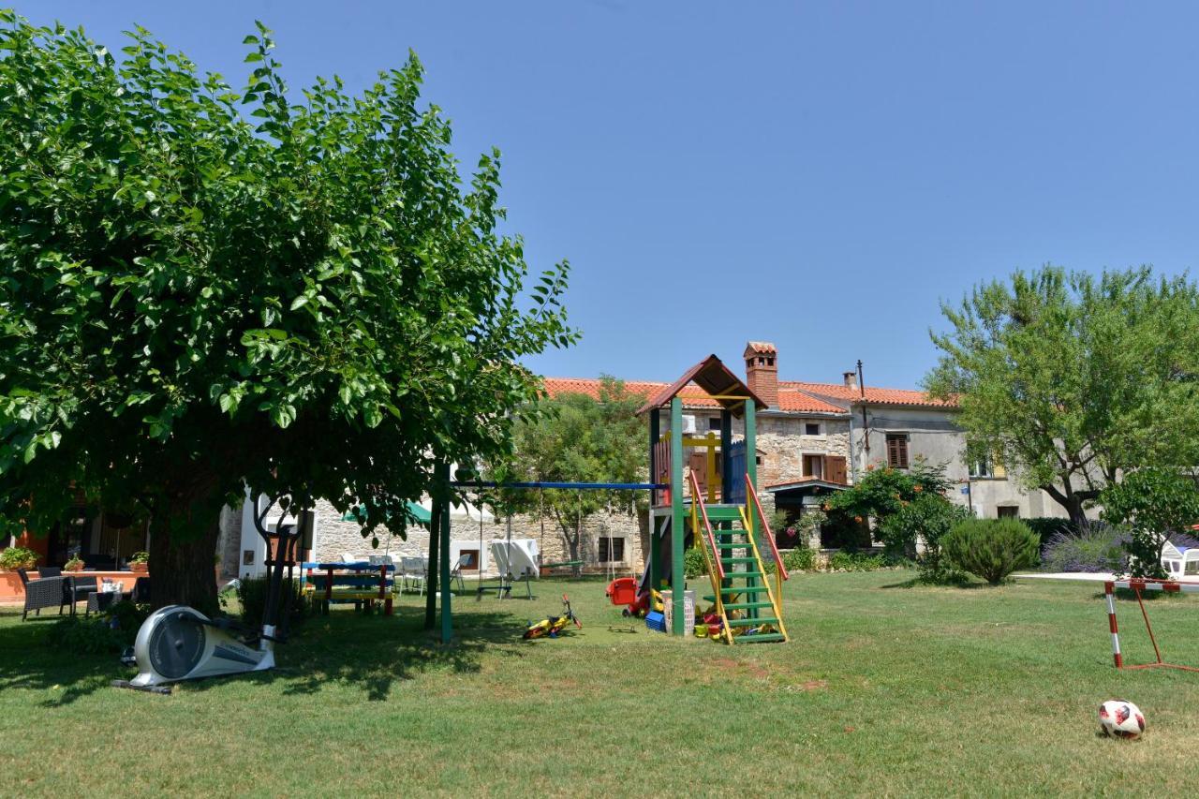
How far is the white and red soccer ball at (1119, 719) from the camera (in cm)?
549.6
